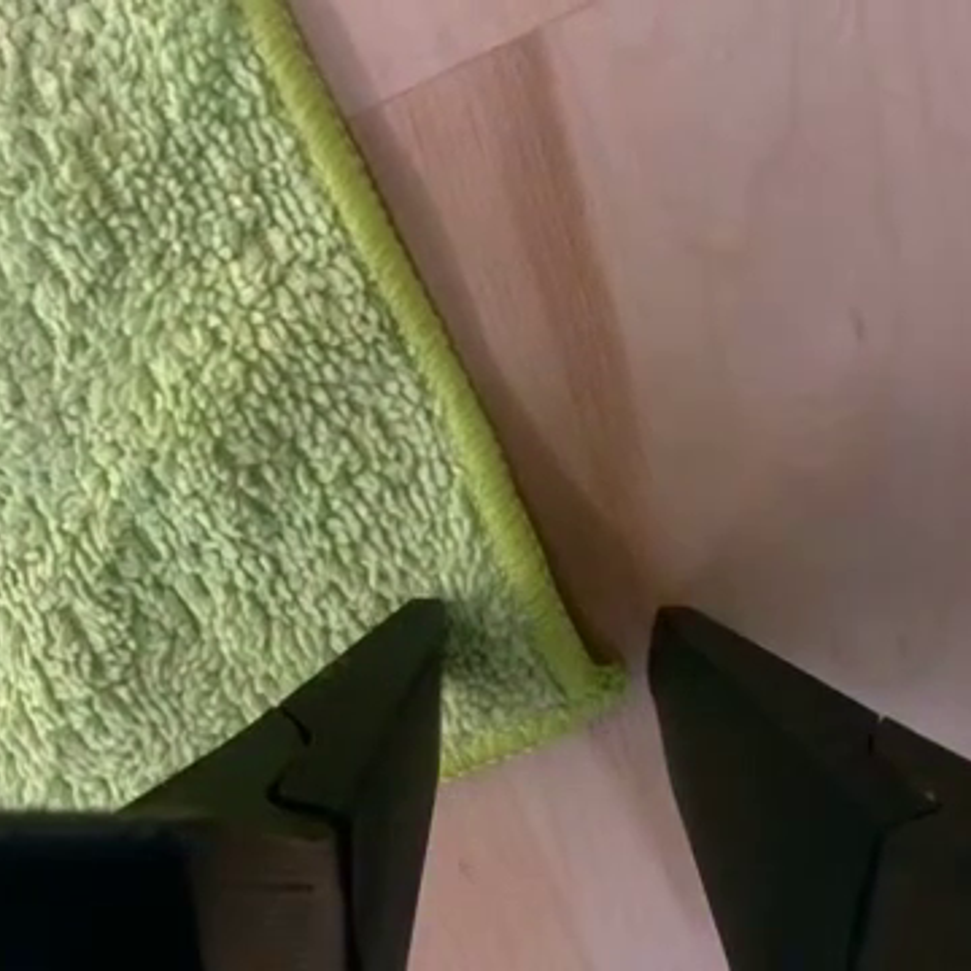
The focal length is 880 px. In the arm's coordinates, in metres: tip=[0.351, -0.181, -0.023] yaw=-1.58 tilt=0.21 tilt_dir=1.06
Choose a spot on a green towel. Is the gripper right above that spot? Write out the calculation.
Green towel: at (57, 454)
Spot straight below the gripper: (568, 645)
Gap right in the picture: about -0.060 m
Gap up in the picture: about 0.024 m
Picture right, in the arm's axes = (cos(yaw), sin(yaw)) = (cos(-1.58), sin(-1.58)) = (-0.009, -1.000)
Picture up, in the arm's axes = (-sin(yaw), cos(yaw)) = (1.000, -0.009)
Move = gap right * picture right + gap up * picture up = -0.060 * (-0.009, -1.000) + 0.024 * (1.000, -0.009) = (0.025, 0.060) m
New position = tip + move = (0.351, -0.181) + (0.025, 0.060) = (0.376, -0.121) m
Length of the move = sqrt(0.025^2 + 0.060^2) = 0.065 m
Lined up (within 0.02 m)? 0.065 >= 0.02, so no
